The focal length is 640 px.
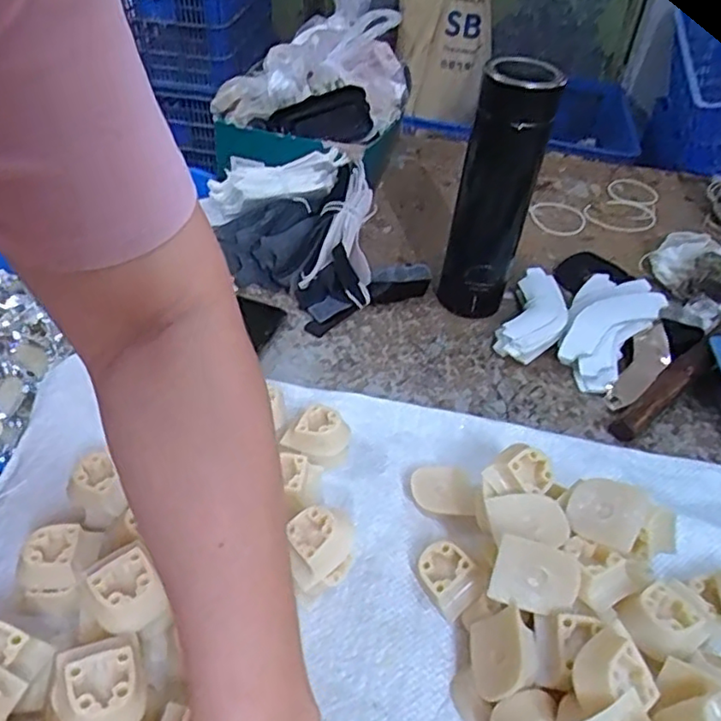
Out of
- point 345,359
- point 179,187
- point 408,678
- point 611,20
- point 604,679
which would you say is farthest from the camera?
point 611,20

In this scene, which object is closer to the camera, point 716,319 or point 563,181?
point 716,319

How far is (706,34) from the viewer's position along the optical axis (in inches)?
68.69

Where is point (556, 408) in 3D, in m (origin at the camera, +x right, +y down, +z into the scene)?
(0.167, 0.041, 0.544)

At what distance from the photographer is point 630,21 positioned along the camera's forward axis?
2082 mm

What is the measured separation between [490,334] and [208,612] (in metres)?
0.42

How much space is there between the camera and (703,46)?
173.8 centimetres

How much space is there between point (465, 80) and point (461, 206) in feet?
5.12

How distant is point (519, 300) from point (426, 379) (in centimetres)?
15.1

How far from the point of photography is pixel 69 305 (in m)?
0.27

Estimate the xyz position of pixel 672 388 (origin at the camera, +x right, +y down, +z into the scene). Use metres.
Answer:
(0.265, 0.024, 0.540)

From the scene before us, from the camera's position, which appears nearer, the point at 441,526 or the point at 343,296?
the point at 441,526

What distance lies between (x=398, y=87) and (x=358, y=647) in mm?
626

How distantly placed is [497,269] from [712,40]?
159.8cm

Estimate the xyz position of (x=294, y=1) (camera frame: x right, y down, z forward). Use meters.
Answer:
(-0.231, -1.266, 2.241)

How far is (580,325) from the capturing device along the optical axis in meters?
0.58

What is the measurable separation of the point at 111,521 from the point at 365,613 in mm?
174

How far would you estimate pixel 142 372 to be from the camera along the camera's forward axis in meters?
0.26

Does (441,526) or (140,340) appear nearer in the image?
(140,340)

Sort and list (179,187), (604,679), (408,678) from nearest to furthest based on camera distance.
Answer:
(179,187)
(604,679)
(408,678)

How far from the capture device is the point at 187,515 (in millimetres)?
248

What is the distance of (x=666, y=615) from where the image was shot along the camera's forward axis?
1.146ft

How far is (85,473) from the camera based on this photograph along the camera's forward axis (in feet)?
1.37
